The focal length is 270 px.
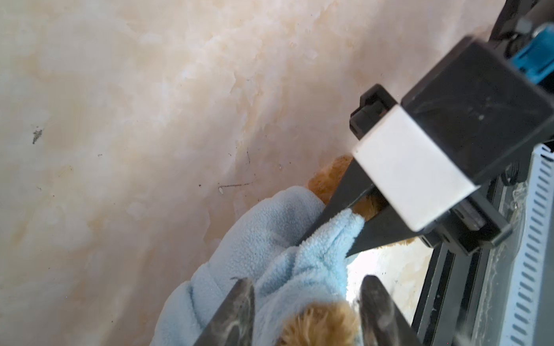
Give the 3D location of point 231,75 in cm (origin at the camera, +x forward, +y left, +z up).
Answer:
(30.6, 5.1, 10.8)

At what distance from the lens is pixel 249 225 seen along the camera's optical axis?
0.176 metres

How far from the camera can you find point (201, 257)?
27.1 centimetres

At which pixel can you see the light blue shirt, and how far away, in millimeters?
(266, 230), 172 millimeters

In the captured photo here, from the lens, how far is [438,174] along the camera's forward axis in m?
0.068

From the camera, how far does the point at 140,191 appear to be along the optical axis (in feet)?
0.907

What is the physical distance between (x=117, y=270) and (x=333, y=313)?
8.88 inches

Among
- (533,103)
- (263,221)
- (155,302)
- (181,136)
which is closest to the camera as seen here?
(533,103)

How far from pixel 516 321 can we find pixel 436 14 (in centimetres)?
38.1

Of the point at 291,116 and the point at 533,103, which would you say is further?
the point at 291,116

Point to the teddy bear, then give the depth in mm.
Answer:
(316, 344), 105 mm

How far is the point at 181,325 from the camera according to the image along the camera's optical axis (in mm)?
158

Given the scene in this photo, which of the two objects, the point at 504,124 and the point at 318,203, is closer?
the point at 504,124

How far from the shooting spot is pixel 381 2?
13.63 inches

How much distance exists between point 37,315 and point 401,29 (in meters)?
0.485

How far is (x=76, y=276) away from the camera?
26.0 cm

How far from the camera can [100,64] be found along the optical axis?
296 millimetres

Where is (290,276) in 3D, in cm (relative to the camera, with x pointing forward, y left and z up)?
(14.5, -0.8, -5.0)

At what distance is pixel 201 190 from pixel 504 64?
0.262 meters
